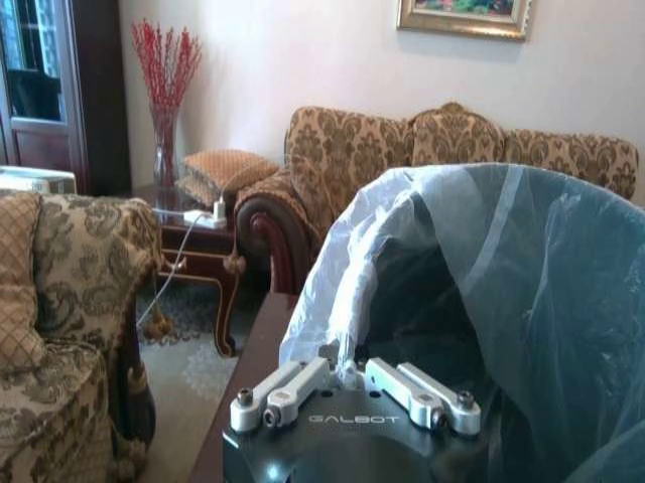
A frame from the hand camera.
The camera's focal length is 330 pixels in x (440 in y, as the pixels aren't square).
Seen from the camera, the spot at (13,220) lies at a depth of 0.84 metres.
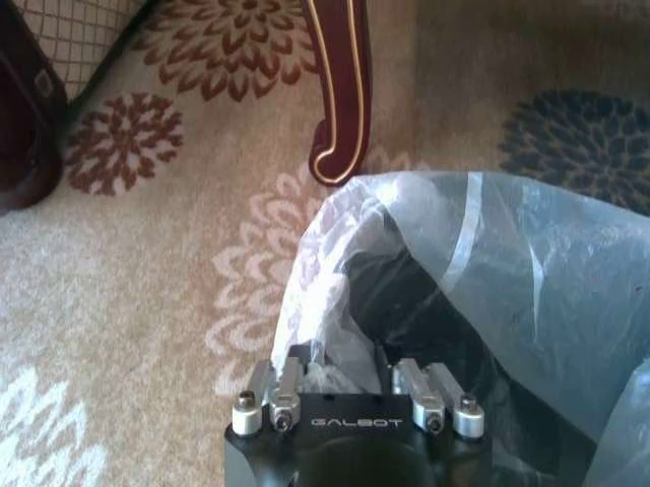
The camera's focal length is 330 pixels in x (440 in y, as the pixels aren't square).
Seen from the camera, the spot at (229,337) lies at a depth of 0.49 metres.
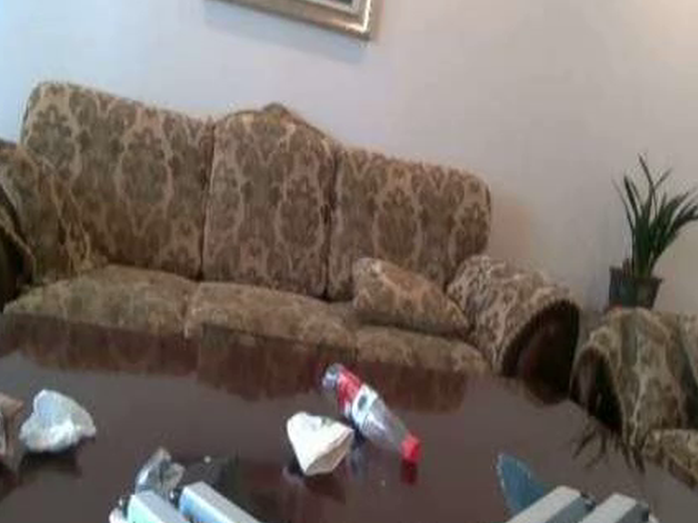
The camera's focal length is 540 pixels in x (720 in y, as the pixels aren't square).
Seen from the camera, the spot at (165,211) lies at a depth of 2.20 metres.
